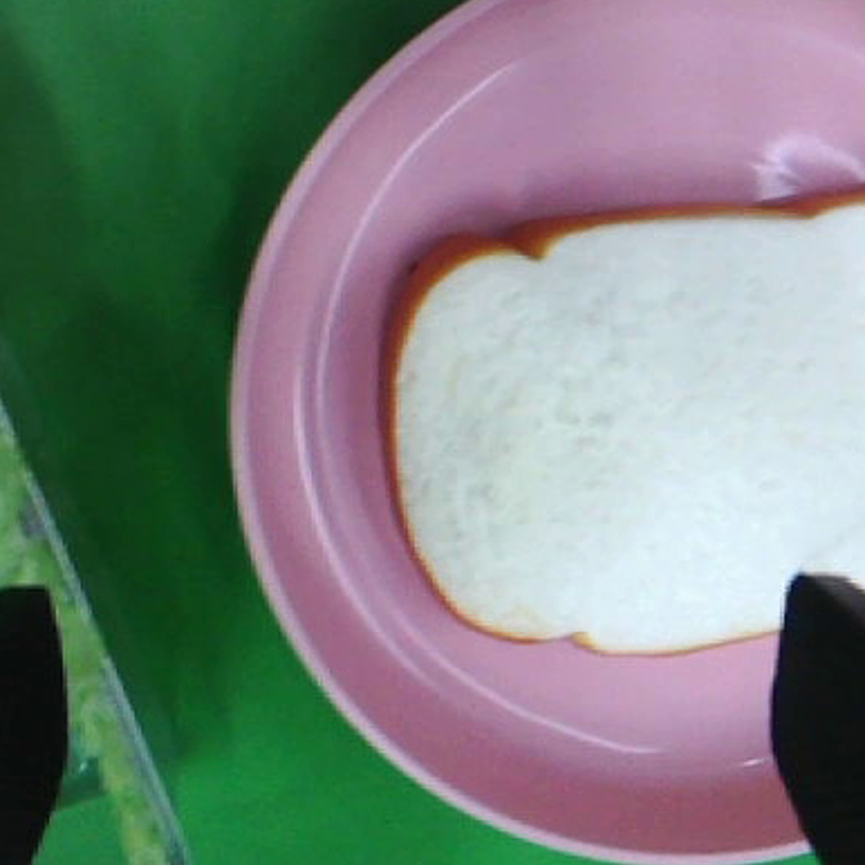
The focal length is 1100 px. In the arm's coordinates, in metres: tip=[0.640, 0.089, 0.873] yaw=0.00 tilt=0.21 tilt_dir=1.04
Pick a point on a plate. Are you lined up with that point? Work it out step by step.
Plate: pixel (713, 63)
Going straight down, the gripper lands at: (342, 402)
Gap right in the picture ≈ 0.081 m
Gap up in the picture ≈ 0.076 m
Picture right, in the arm's axes = (cos(yaw), sin(yaw)) = (cos(0.00), sin(0.00)) = (1.000, 0.000)
Picture up, in the arm's axes = (-sin(yaw), cos(yaw)) = (0.000, 1.000)
Move = gap right × picture right + gap up × picture up = 0.081 × (1.000, 0.000) + 0.076 × (0.000, 1.000) = (0.081, 0.076) m
Goal = tip + move = (0.640, 0.089) + (0.081, 0.076) = (0.721, 0.165) m
Length of the move = √(0.081² + 0.076²) = 0.111 m
Lined up (within 0.02 m)? 0.111 ≥ 0.02, so no
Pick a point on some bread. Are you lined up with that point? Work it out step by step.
Bread: pixel (653, 415)
Going straight down, the gripper lands at: (342, 402)
Gap right in the picture ≈ 0.067 m
Gap up in the picture ≈ 0.000 m
Picture right, in the arm's axes = (cos(yaw), sin(yaw)) = (cos(0.00), sin(0.00)) = (1.000, 0.000)
Picture up, in the arm's axes = (-sin(yaw), cos(yaw)) = (0.000, 1.000)
Move = gap right × picture right + gap up × picture up = 0.067 × (1.000, 0.000) + 0.000 × (0.000, 1.000) = (0.067, 0.000) m
Goal = tip + move = (0.640, 0.089) + (0.067, 0.000) = (0.707, 0.089) m
Length of the move = √(0.067² + 0.000²) = 0.067 m
Lined up (within 0.02 m)? 0.067 ≥ 0.02, so no
